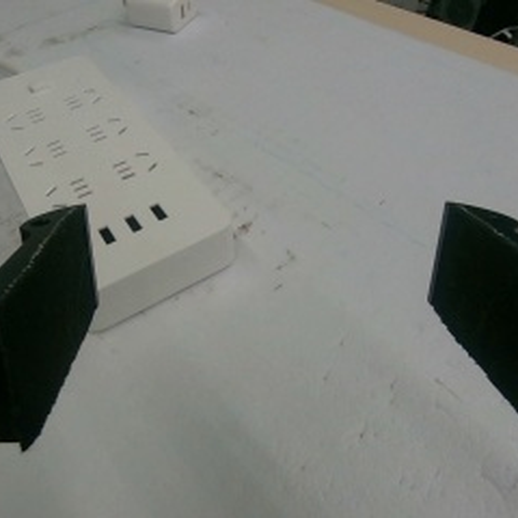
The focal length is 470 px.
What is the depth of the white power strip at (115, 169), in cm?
26.2
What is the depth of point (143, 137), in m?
0.278
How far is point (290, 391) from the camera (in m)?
0.203
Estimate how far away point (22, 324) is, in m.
0.078
